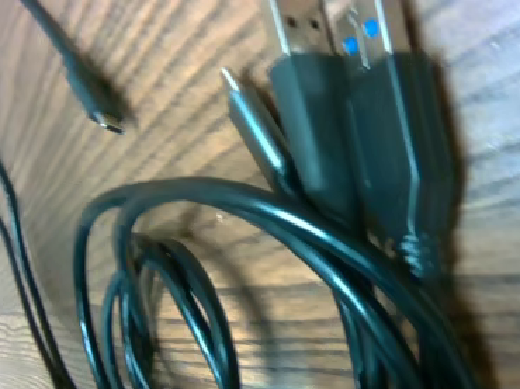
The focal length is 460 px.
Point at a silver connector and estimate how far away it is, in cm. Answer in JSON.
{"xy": [297, 23], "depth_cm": 8.8}
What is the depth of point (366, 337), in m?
0.091
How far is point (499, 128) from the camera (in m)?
0.072
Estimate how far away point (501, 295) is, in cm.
7.8
